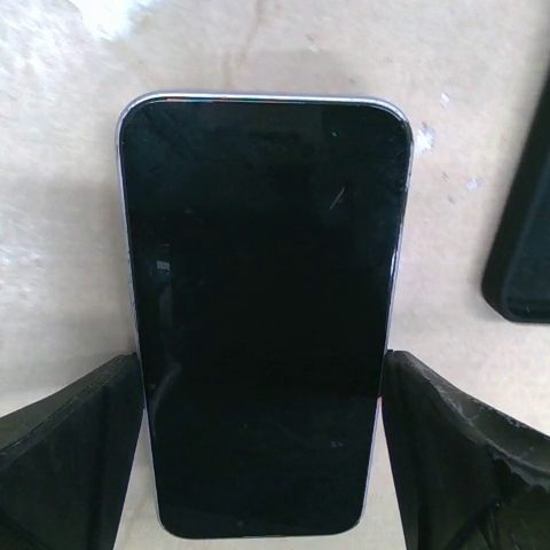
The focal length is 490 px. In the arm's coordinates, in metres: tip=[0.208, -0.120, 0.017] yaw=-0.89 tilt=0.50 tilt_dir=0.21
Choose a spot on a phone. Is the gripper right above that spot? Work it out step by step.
Phone: at (262, 287)
Going straight down, the gripper lands at: (265, 362)
Offset right in the picture ≈ -0.002 m
Offset up in the picture ≈ 0.028 m
Picture right, in the arm's axes = (cos(yaw), sin(yaw)) = (cos(-0.89), sin(-0.89)) = (0.629, -0.777)
Picture up, in the arm's axes = (-sin(yaw), cos(yaw)) = (0.777, 0.629)
Move = offset right · picture right + offset up · picture up = -0.002 · (0.629, -0.777) + 0.028 · (0.777, 0.629) = (0.020, 0.019) m
Goal = tip + move = (0.208, -0.120) + (0.020, 0.019) = (0.228, -0.101) m
Length of the move = √(0.020² + 0.019²) = 0.028 m
Lined up (within 0.02 m)? 0.028 ≥ 0.02, so no
